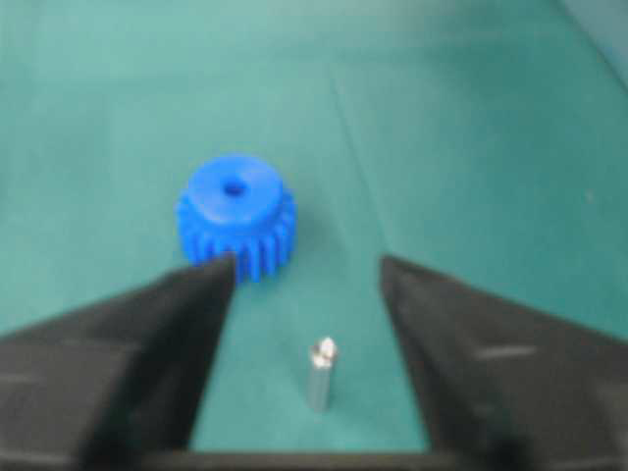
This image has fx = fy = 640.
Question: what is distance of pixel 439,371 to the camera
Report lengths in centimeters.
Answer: Roughly 11.9 centimeters

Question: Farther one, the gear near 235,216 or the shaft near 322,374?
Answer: The gear

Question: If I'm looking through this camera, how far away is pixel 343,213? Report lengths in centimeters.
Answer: Roughly 38.8 centimeters

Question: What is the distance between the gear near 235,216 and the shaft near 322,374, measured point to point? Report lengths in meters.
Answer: Roughly 0.097 meters

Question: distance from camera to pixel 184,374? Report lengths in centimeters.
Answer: Roughly 12.5 centimeters

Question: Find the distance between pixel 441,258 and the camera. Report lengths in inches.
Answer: Roughly 14.5 inches

